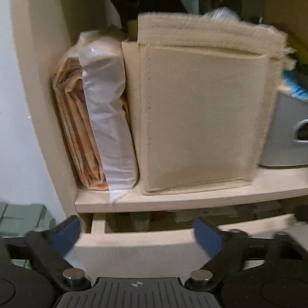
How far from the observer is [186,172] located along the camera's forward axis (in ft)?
0.697

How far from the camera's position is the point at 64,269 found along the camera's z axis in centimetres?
6.2

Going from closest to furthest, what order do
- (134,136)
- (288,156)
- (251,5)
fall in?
(134,136) < (288,156) < (251,5)

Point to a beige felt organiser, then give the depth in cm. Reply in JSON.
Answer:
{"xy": [202, 117], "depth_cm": 17.7}

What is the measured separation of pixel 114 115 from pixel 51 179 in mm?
89

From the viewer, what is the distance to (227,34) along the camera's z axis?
0.468 ft

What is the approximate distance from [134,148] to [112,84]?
72 millimetres

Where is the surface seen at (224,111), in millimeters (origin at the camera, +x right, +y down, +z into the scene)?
(61, -37, 176)

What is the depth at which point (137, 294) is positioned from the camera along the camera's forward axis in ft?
0.170

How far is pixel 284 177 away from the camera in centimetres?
25.1

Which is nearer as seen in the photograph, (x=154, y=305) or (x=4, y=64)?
(x=154, y=305)

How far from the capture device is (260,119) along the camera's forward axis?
0.191 meters

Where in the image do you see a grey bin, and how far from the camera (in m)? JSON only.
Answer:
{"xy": [305, 134], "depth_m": 0.217}

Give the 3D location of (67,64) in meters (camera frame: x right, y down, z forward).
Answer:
(-0.067, -0.072, 0.150)

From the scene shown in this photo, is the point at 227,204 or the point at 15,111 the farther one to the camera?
the point at 227,204

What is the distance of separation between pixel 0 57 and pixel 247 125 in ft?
0.744

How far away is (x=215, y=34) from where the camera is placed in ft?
0.463

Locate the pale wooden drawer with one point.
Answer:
(133, 251)

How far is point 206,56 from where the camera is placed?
0.145 m

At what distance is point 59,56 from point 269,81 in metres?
0.196
